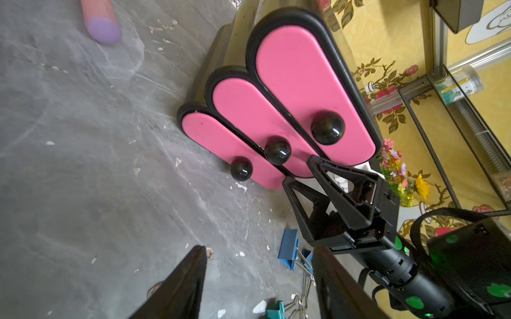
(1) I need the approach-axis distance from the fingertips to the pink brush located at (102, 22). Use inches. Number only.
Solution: 5.2
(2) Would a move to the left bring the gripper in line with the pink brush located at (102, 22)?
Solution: Yep
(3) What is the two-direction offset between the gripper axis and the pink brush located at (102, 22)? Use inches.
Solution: left by 5.5, up by 4.6
